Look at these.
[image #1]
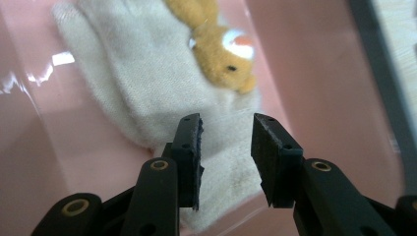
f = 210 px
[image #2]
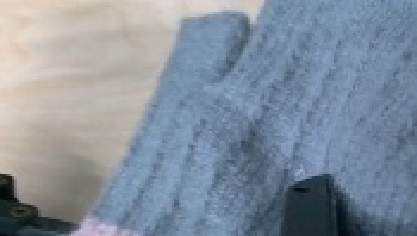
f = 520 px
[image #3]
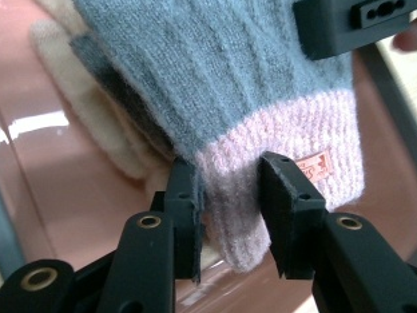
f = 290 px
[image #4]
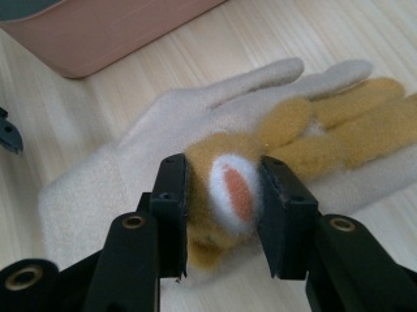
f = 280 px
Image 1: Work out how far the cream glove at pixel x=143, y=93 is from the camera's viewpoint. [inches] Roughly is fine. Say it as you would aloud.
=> Four inches
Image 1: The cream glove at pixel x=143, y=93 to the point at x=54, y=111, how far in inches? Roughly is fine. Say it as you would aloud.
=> Three inches
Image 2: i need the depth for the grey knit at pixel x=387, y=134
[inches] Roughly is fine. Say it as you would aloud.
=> Four inches
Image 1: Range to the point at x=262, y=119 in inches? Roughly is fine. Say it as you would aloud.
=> Four inches
